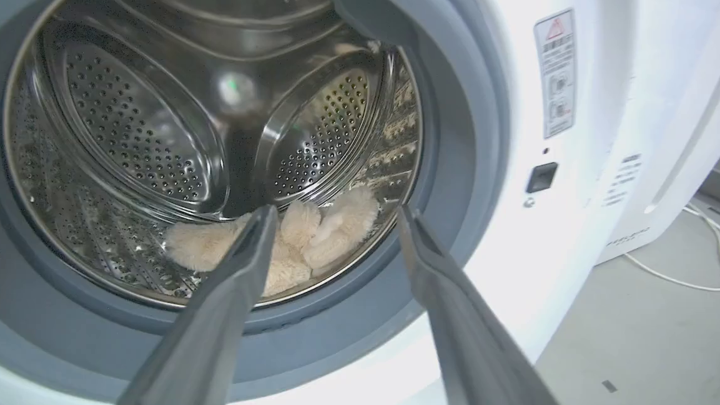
What distance separates pixel x=514, y=283 from the camera, in centimeters? Roughly is fine.
Answer:
30 cm
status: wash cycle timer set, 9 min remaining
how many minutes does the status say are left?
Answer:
the status says 9 min are left.
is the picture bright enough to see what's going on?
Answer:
yes, it's well lit
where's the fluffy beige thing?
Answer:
in the bottom of the metal drum
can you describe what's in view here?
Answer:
a white front-loading washing machine is open, showing a shiny metal drum with a fluffy beige item lying at the bottom. two dark gripper fingers reach toward the opening. on the right there's a label on the white casing, plus a grey floor with a white cable.
